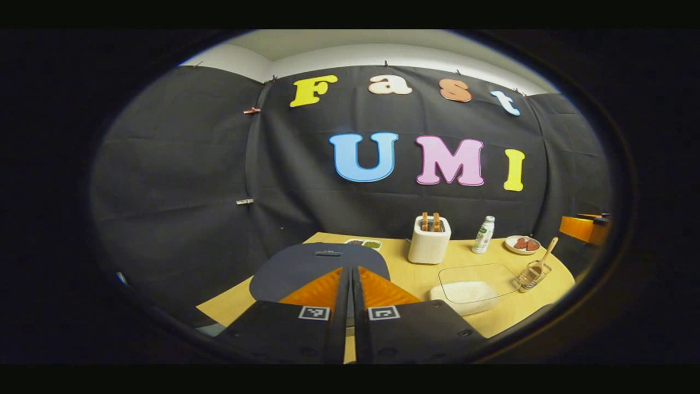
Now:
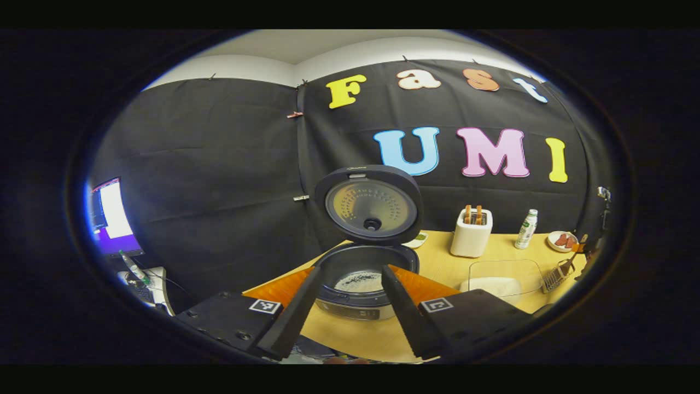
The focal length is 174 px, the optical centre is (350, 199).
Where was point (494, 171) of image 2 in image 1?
[449, 179]
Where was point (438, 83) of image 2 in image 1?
[410, 90]
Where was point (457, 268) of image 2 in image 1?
[419, 276]
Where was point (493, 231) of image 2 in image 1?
[451, 237]
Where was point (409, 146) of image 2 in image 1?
[365, 151]
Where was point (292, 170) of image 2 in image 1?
[238, 170]
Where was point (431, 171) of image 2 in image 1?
[384, 177]
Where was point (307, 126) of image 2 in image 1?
[261, 124]
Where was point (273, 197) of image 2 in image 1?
[216, 199]
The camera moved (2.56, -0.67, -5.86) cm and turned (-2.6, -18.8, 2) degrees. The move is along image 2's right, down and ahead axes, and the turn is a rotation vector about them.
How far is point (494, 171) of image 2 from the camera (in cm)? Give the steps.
Same point in image 1: (449, 179)
Lens distortion: too large to triangulate
Depth: about 60.9 cm
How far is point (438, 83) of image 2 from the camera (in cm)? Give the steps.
Same point in image 1: (410, 90)
Lens distortion: too large to triangulate
Depth: about 62.9 cm
